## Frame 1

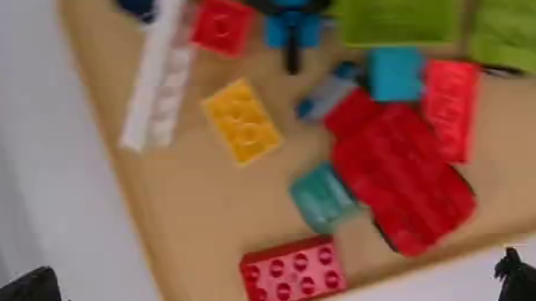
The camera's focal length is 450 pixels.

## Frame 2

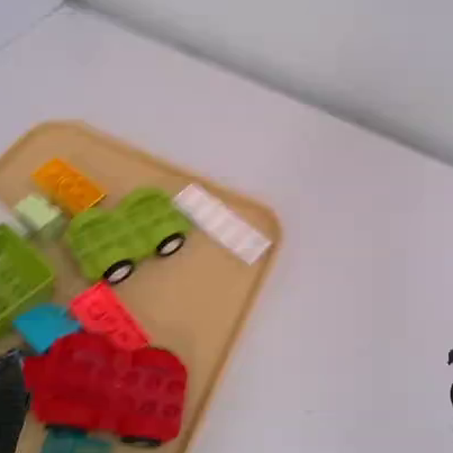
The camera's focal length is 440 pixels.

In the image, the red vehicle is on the left.
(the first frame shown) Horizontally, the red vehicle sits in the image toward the right.
